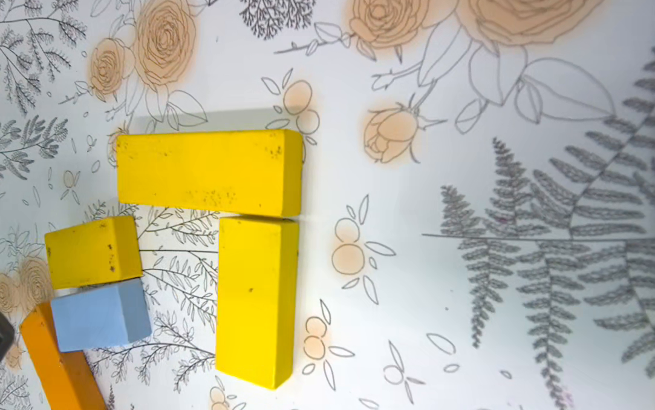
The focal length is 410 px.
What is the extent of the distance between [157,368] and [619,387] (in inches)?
7.28

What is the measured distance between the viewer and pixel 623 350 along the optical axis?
125 millimetres

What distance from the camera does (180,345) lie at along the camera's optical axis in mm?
189

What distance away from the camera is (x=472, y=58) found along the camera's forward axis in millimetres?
138

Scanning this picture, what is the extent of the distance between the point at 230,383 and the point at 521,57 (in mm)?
160

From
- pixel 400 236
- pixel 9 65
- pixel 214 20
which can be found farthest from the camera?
pixel 9 65

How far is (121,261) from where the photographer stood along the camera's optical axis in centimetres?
18.5

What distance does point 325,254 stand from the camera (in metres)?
0.16

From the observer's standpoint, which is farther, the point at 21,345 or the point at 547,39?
the point at 21,345

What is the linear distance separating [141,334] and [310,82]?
14.0cm

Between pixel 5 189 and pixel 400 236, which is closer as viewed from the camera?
pixel 400 236

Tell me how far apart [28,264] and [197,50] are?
0.18m

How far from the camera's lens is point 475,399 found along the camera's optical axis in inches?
5.50

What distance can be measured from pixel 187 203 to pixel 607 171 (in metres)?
0.14

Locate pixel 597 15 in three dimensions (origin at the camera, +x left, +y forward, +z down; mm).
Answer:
(-72, 126, -48)

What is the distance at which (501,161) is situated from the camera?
13.6cm

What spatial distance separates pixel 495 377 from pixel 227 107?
138 mm

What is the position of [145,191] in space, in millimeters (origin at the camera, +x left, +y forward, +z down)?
(83, 174, -6)

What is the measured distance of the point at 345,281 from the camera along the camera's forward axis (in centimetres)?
15.6

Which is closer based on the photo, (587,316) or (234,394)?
(587,316)

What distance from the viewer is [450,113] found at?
141 millimetres

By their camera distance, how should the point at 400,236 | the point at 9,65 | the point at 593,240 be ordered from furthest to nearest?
the point at 9,65, the point at 400,236, the point at 593,240

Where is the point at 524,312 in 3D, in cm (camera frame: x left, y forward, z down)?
(-5.9, 13.4, 3.1)
